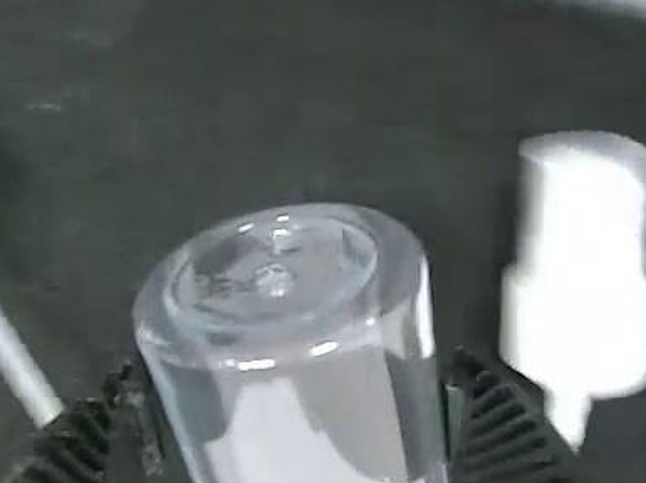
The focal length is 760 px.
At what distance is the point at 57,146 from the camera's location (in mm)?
124

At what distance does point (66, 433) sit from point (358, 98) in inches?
2.75

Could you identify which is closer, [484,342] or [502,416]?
[502,416]

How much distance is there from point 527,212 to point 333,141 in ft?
0.126

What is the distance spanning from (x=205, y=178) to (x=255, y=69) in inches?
0.78

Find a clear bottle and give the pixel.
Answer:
(282, 290)

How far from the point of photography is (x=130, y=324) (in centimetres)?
13.9

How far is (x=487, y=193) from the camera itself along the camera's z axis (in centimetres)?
13.8

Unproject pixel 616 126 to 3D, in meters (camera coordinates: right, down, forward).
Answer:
(0.050, -0.020, 0.138)

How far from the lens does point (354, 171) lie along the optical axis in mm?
132

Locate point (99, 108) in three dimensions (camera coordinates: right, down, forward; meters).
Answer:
(-0.036, -0.022, 0.122)

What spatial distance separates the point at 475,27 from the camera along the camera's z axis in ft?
0.417

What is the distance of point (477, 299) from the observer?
0.475 ft

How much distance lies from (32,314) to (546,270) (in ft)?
0.302

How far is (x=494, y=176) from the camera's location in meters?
0.137

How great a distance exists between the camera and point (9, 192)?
12.6cm
